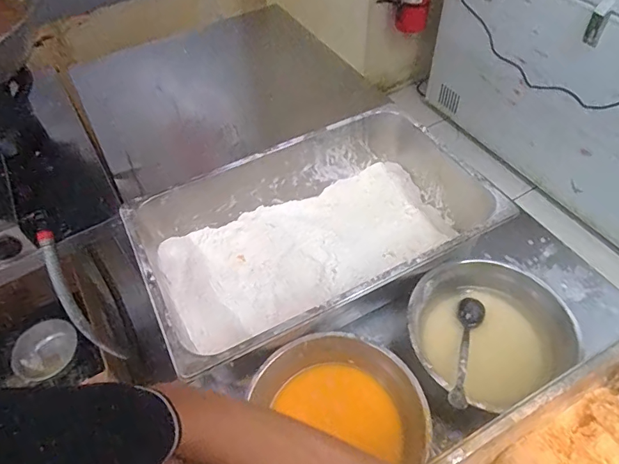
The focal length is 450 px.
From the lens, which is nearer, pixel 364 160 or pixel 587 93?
pixel 364 160

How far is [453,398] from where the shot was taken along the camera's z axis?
567mm

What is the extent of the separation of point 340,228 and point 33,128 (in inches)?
29.74

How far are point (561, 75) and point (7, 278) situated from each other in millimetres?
1964

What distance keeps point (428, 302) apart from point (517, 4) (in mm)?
1663

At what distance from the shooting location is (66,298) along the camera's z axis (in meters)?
0.987

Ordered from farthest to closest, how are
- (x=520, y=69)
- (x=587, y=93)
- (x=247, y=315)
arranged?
(x=520, y=69) → (x=587, y=93) → (x=247, y=315)

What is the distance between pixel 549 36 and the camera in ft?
5.743

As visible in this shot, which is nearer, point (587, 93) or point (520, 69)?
point (587, 93)

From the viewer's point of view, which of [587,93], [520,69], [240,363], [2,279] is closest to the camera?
[240,363]

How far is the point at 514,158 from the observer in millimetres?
2112

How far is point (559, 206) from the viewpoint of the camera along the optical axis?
80.11 inches

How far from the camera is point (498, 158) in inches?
85.94

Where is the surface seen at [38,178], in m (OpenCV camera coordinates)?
(-0.668, -0.132, 1.108)

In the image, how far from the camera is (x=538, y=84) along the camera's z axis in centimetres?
184.6

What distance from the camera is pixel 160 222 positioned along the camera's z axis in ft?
2.536

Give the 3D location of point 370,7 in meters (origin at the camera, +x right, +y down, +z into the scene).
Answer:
(0.323, -1.189, 2.375)

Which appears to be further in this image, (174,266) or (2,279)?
(2,279)

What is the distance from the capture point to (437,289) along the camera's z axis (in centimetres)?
73.0

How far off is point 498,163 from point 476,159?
0.343ft

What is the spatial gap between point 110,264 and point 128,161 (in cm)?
25.6

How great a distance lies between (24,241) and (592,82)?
1.918 meters

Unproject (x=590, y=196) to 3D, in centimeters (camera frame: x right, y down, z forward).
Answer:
(119.3, -15.1, 190.6)
